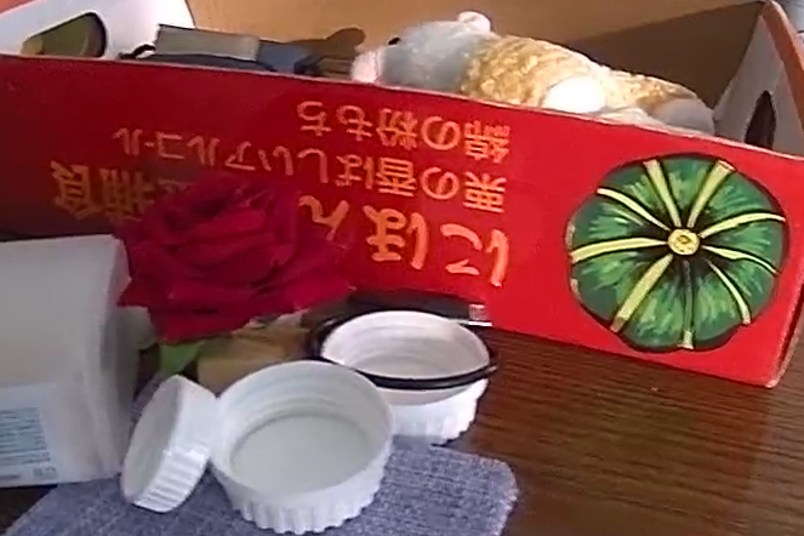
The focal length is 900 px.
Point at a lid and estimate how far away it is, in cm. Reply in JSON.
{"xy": [171, 446], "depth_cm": 18.2}
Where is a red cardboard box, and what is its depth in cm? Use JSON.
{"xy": [656, 244], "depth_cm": 22.5}
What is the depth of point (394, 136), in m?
0.24
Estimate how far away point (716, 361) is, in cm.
23.6
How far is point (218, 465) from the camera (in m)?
0.19
